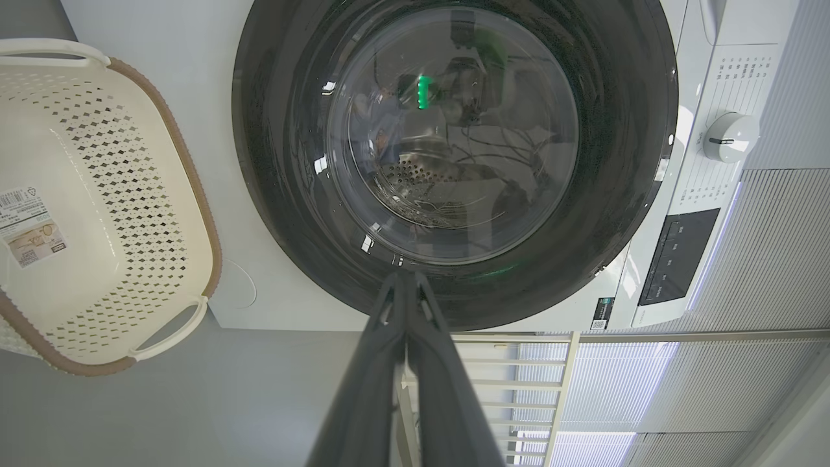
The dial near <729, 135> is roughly 4.7 centimetres across.
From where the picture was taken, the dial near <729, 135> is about 29.3 centimetres away.
